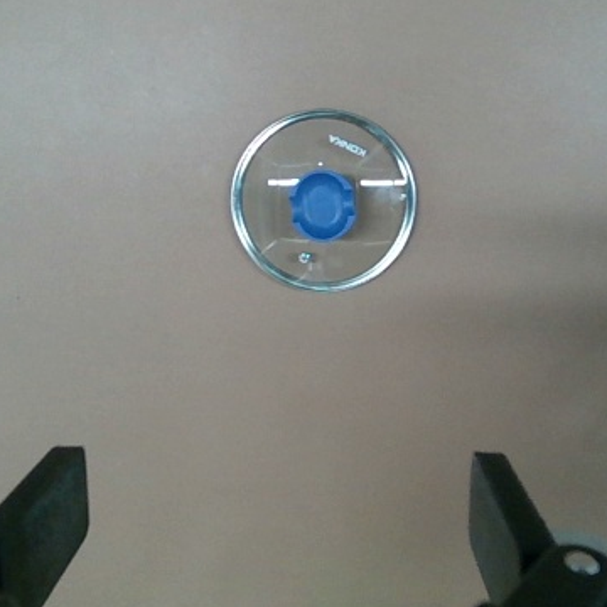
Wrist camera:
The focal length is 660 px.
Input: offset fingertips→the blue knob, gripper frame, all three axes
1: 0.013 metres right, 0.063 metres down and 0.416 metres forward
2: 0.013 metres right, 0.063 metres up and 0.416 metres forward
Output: 2
